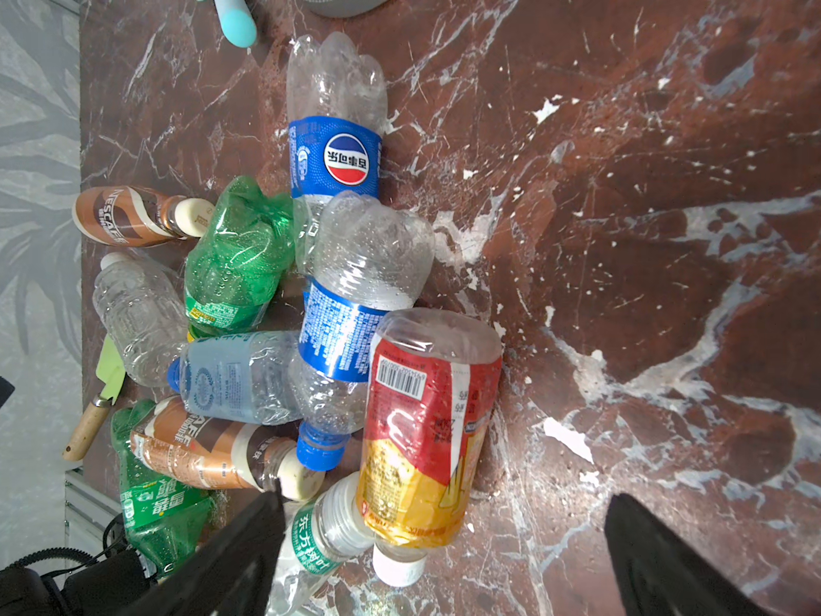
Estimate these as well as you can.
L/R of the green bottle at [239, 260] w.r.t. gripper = left
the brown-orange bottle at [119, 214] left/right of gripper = left
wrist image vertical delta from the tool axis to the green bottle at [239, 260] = up 13 mm
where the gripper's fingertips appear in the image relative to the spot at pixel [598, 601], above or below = above
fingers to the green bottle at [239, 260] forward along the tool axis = 158 mm
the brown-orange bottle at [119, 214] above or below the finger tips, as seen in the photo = above
